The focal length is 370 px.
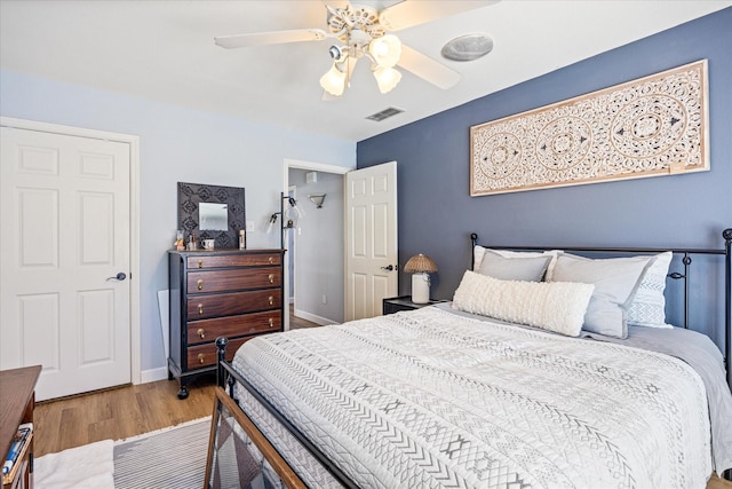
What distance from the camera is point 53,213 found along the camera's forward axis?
113 inches

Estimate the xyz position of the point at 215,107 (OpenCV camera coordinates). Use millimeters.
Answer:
(-1394, -1272, 3395)

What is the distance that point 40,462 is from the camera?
2012mm

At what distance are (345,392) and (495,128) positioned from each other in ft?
8.74

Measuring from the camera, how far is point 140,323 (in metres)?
3.22

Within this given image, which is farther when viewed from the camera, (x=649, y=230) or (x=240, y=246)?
(x=240, y=246)

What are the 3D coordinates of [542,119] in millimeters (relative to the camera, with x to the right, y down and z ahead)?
(1338, -944, 2771)

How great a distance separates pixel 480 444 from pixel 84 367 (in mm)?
3365

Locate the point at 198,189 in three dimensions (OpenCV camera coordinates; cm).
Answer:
(-159, -52, 348)

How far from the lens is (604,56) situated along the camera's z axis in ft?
7.98

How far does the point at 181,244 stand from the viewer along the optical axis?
130 inches

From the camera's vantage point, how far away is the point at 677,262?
2170mm

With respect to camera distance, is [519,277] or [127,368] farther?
[127,368]

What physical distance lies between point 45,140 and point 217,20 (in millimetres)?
1887

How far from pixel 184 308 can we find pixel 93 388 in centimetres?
104

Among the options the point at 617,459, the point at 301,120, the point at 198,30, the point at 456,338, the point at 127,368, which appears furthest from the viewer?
the point at 301,120

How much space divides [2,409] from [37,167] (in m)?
2.32

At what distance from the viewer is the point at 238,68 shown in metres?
2.62

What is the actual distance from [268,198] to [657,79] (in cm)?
333

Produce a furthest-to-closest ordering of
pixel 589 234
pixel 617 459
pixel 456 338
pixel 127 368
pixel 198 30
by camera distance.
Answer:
pixel 127 368 → pixel 589 234 → pixel 198 30 → pixel 456 338 → pixel 617 459

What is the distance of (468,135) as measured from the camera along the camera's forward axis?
3.33 meters

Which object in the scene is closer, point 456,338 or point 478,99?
point 456,338

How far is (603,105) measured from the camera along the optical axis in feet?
7.98
